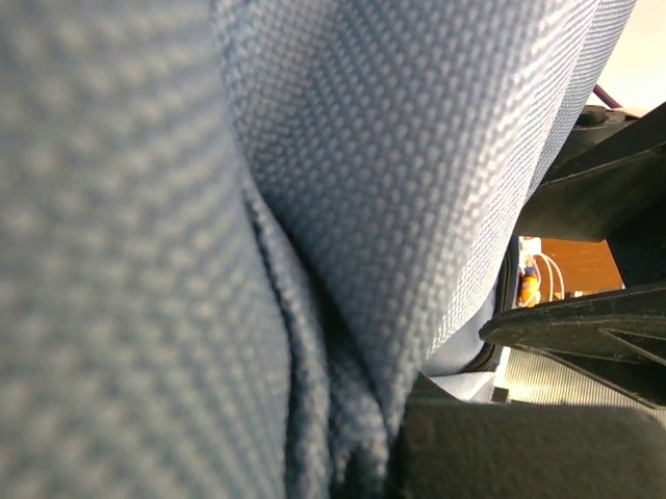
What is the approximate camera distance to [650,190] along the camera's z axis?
17.5cm

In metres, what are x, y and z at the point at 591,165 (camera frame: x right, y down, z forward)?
(0.097, -0.031, 0.165)

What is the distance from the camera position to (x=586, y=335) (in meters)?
0.149

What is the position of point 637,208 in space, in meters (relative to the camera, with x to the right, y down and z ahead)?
(0.129, -0.017, 0.185)

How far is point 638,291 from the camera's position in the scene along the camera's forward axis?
0.138 meters

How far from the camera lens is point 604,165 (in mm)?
163

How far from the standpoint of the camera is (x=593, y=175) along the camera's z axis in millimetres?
166

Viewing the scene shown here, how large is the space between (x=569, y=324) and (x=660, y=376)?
5.6 centimetres

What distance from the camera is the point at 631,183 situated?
0.561 feet

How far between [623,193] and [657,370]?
0.229 ft

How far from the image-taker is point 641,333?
14.6 cm

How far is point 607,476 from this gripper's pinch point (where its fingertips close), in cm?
12.1

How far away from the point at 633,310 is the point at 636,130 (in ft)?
0.233

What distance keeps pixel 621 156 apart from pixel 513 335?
0.078 m

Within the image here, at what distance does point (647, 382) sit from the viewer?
16.5 cm

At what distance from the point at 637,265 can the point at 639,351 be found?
5.4 centimetres

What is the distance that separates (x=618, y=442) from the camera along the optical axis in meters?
0.031

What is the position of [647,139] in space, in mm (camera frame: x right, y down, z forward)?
(115, -40, 158)
